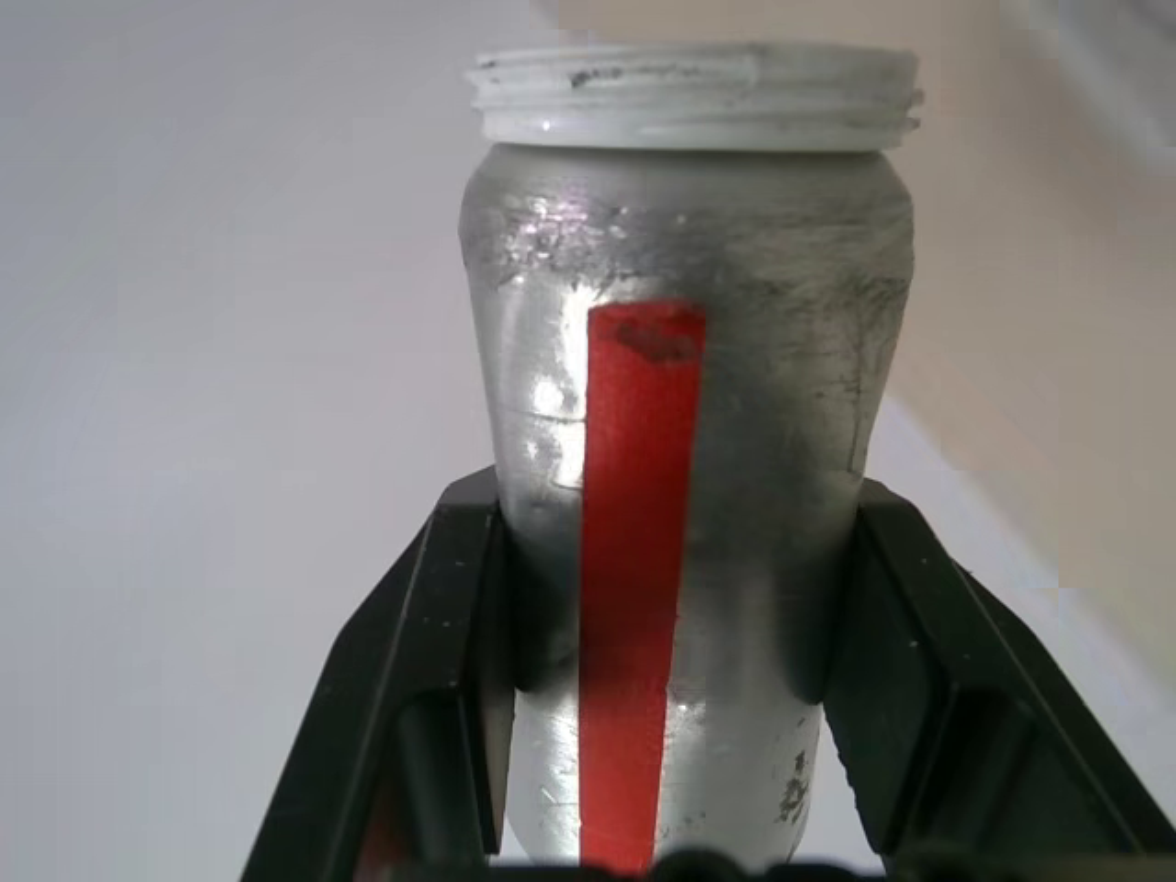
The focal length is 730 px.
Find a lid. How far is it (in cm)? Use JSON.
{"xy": [712, 96], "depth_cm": 5.6}
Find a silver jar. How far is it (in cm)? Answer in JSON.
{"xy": [768, 225], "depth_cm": 5.9}
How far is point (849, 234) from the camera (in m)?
0.061
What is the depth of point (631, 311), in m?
0.060
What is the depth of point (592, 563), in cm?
7.0
